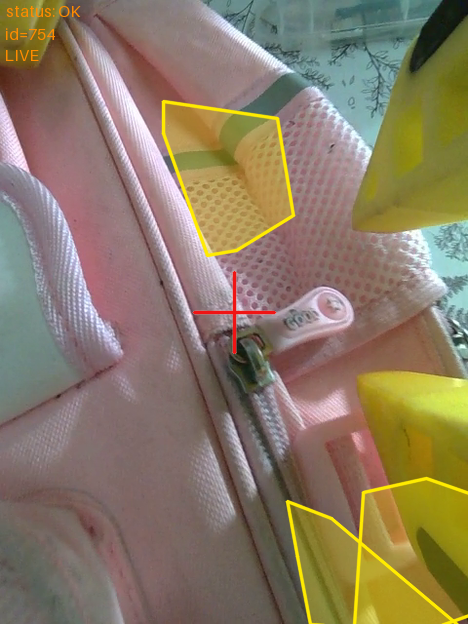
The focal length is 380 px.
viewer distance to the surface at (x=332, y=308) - 102 mm
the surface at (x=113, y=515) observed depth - 88 mm
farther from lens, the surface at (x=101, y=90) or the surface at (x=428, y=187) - the surface at (x=101, y=90)
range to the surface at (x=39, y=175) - 117 mm
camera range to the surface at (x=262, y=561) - 81 mm
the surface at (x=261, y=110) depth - 127 mm
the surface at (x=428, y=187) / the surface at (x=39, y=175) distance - 110 mm
